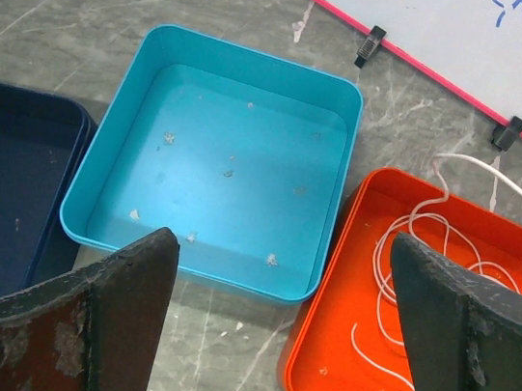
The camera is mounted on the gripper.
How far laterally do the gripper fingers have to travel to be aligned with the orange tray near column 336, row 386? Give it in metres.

Right by 0.034 m.

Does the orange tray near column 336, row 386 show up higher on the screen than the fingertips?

No.

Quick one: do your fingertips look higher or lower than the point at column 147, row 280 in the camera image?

Higher.

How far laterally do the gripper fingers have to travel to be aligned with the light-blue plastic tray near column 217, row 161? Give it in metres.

Left by 0.067 m.

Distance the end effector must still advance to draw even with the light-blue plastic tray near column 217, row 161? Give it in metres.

0.165 m.

